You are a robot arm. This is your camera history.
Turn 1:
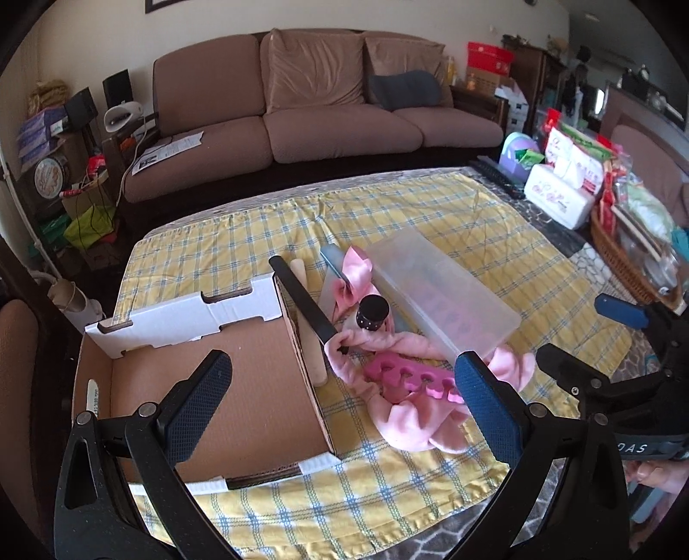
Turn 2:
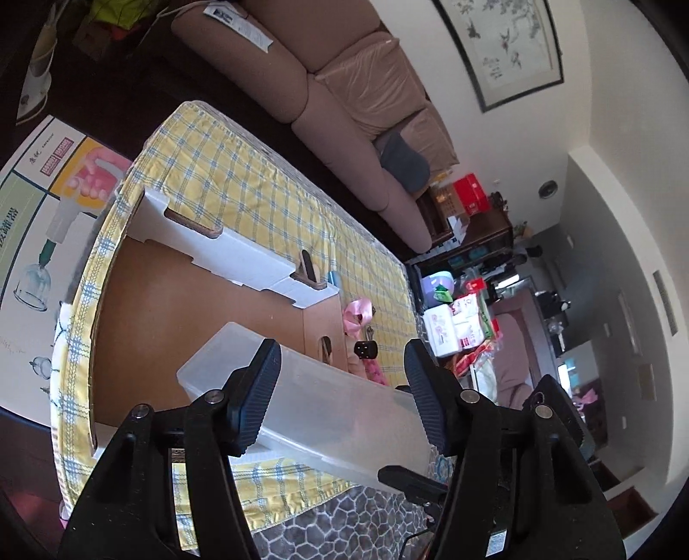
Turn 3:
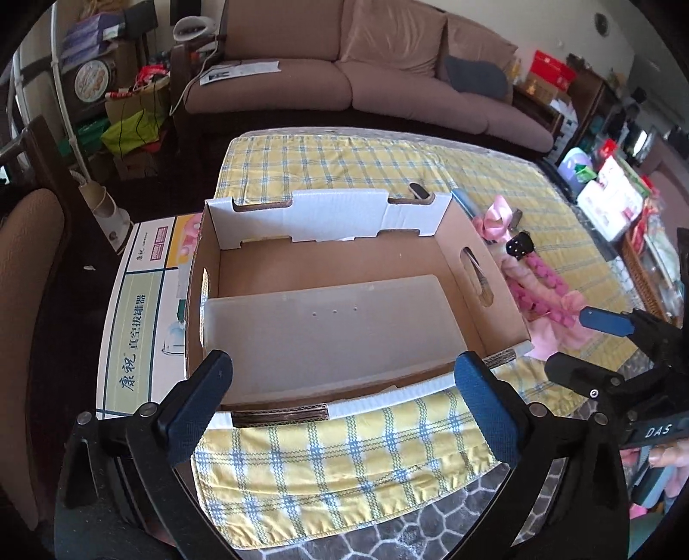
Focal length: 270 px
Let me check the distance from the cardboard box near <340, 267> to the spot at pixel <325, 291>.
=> 2.6 in
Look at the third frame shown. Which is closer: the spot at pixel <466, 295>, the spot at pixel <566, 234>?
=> the spot at pixel <466, 295>
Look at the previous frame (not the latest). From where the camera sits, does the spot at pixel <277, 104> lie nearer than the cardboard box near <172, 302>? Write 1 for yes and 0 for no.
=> 0
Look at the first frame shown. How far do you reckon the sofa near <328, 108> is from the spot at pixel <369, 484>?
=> 52.8 in
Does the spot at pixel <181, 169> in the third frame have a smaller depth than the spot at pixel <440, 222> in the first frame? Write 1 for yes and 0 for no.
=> 0
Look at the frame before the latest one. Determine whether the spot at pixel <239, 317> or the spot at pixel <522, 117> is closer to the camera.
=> the spot at pixel <239, 317>
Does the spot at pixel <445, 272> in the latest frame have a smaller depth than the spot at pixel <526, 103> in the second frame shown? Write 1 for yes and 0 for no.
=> 1
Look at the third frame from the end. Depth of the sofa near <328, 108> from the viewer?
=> 42.7 in
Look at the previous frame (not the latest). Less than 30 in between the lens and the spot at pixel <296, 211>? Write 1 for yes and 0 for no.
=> 1
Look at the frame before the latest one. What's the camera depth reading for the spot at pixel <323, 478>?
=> 10.0 in
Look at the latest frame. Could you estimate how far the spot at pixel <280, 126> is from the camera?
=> 33.1 in
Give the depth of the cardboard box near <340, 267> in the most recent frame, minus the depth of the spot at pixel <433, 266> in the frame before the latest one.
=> -95.1 in
